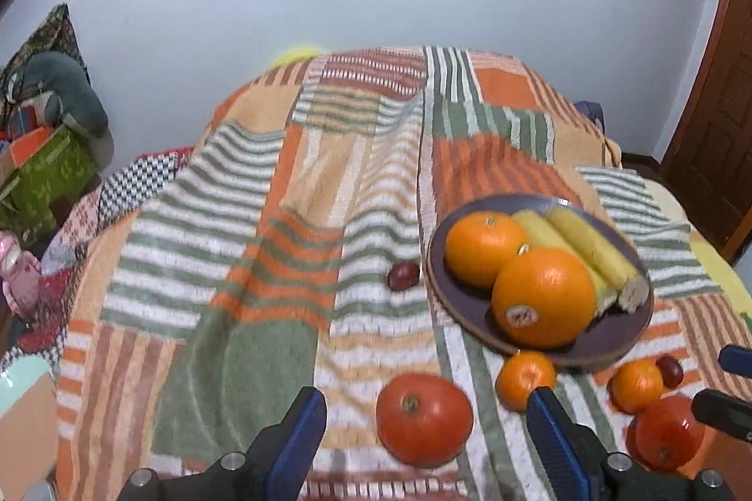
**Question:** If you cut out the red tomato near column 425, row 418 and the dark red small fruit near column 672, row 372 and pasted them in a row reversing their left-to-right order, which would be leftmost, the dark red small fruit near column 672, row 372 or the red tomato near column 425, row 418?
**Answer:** the dark red small fruit

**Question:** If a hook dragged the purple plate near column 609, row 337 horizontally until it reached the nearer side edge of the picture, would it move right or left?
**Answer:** right

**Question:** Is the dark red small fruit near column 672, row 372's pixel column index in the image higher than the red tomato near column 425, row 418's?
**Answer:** yes

